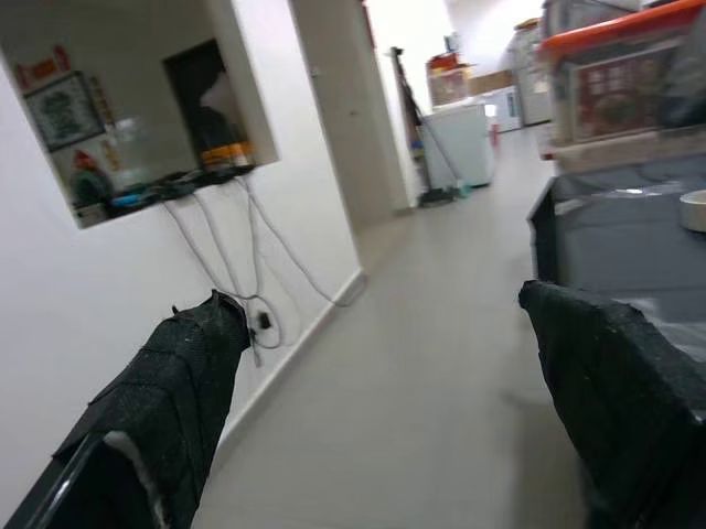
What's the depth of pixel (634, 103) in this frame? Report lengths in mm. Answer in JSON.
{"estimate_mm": 1070}
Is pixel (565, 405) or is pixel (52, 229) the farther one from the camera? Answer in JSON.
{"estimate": "pixel (52, 229)"}
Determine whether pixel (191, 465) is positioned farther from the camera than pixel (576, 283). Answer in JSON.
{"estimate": false}
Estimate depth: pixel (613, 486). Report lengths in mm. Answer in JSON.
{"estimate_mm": 71}
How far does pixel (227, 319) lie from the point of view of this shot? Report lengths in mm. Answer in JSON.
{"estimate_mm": 93}
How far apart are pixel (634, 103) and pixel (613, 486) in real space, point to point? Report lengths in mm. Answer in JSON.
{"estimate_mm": 1252}
